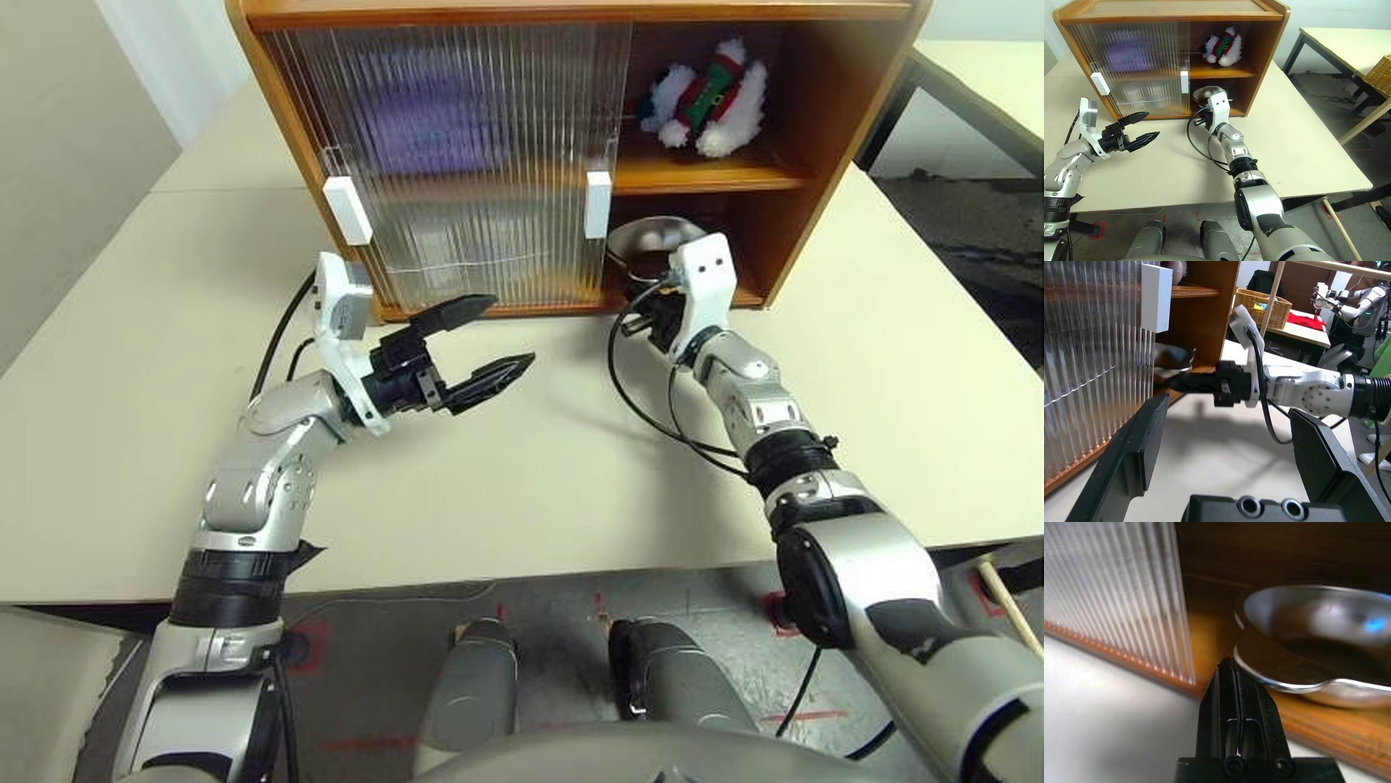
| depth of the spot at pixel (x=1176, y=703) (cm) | 15.4 |
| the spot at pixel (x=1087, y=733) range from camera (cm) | 14.6 |
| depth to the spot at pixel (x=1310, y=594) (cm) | 18.3 |
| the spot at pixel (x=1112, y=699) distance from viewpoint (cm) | 16.2 |
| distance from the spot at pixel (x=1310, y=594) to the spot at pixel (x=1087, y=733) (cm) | 20.3 |
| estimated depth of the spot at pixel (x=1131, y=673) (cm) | 17.3 |
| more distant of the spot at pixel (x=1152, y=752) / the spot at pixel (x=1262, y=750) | spot at pixel (x=1152, y=752) |
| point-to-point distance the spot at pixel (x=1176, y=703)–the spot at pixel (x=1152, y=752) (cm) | 3.5 |
